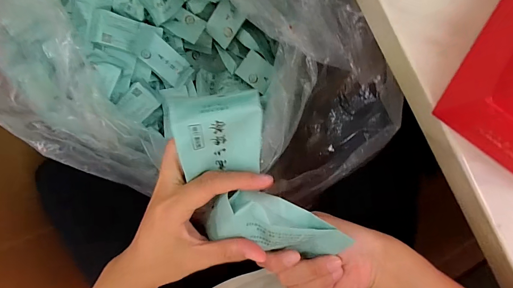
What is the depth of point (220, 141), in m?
0.200
